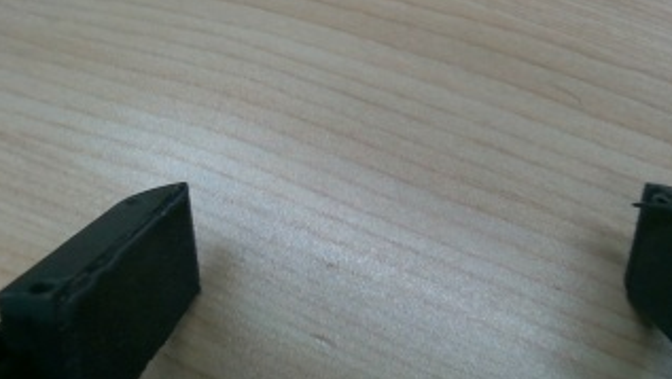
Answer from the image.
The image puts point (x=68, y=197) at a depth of 11.2 cm.
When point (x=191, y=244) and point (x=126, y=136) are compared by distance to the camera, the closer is point (x=191, y=244).
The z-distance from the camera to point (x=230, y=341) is 9.6 cm.
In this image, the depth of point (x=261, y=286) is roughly 10.0 cm.
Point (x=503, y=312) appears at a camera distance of 9.3 cm.
